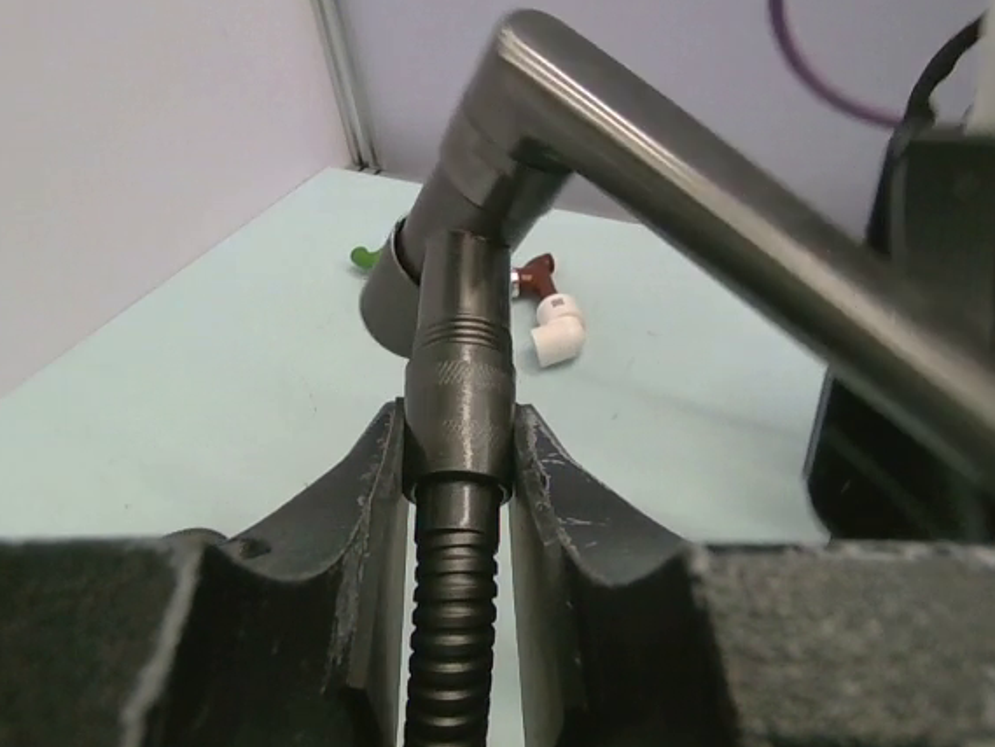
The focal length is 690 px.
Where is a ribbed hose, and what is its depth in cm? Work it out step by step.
Pixel: (457, 511)
Edges: (413, 617), (493, 620)
Apparent span = √((493 - 413)² + (620 - 617)²) = 80 px
Real span ≈ 1.4 cm
Distance from the camera = focal length × real span / apparent span = 690 × 1.4 / 80 = 12.1 cm
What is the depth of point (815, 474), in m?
0.19
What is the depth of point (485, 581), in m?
0.12
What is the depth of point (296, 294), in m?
0.72
